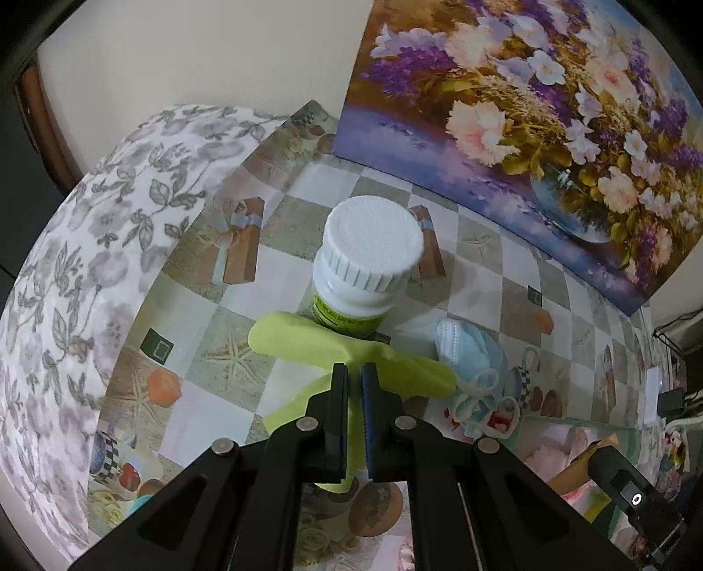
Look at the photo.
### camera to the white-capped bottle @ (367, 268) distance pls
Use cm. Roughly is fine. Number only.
12

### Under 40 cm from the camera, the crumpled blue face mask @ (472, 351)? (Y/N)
Y

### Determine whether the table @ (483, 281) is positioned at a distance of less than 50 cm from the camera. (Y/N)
Y

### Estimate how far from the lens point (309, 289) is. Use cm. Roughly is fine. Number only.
22

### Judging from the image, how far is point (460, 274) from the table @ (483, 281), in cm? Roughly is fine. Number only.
3

